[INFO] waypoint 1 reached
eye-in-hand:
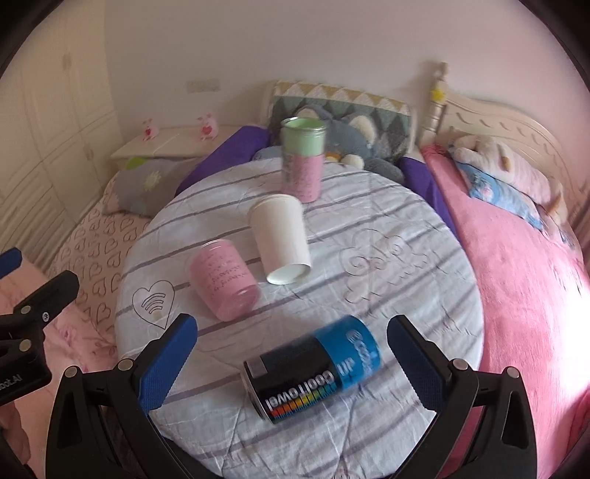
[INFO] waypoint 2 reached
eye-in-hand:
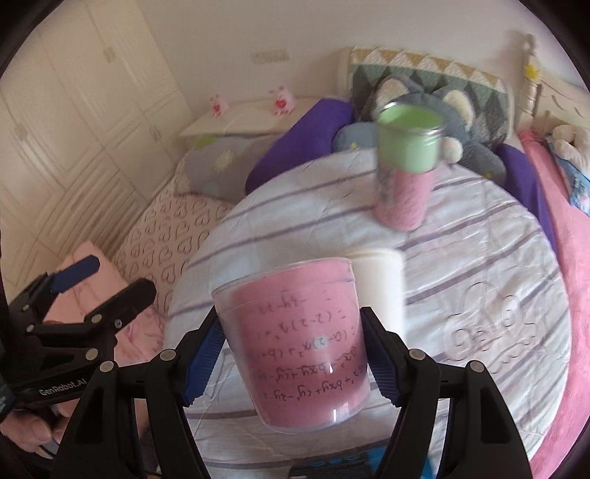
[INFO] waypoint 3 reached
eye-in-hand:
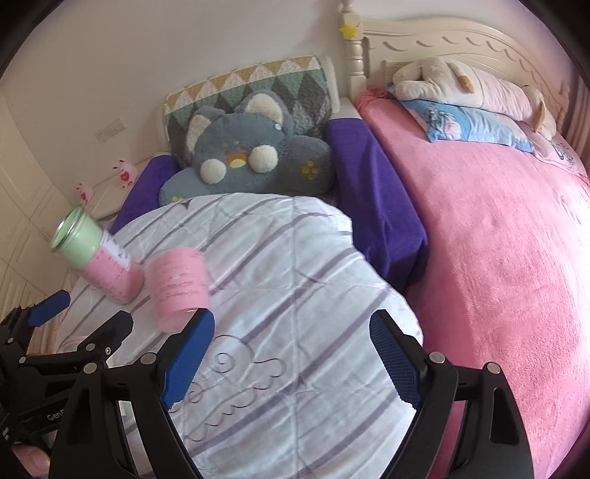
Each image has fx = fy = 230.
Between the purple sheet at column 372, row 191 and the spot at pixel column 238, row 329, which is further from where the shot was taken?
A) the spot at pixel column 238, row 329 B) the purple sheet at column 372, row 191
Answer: B) the purple sheet at column 372, row 191
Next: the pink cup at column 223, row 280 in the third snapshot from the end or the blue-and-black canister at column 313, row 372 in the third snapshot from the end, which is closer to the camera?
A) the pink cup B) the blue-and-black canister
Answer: B) the blue-and-black canister
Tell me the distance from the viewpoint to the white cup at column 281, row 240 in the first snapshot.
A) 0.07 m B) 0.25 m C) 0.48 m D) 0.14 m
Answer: B) 0.25 m
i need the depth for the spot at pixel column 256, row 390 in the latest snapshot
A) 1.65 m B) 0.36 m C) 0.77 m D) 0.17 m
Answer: D) 0.17 m
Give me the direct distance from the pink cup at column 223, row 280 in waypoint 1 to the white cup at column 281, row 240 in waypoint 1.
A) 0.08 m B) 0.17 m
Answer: A) 0.08 m
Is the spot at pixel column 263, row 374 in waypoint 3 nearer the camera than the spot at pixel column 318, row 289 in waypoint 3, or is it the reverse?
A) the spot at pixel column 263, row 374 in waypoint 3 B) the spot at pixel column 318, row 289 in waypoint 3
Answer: A) the spot at pixel column 263, row 374 in waypoint 3
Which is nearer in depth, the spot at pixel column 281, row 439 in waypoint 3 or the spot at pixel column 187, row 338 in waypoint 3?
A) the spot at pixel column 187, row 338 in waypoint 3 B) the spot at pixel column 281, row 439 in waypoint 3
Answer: A) the spot at pixel column 187, row 338 in waypoint 3
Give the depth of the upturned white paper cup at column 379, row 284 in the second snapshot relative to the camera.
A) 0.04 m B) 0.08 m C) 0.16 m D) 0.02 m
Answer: C) 0.16 m
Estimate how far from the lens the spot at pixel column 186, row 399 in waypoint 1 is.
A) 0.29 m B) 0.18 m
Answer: B) 0.18 m
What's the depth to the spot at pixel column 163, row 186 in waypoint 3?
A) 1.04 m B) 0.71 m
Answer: B) 0.71 m
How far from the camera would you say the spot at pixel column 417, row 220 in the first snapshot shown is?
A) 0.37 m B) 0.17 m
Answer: A) 0.37 m
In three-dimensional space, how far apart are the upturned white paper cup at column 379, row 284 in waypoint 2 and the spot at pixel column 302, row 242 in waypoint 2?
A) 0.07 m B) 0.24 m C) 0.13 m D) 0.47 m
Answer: C) 0.13 m
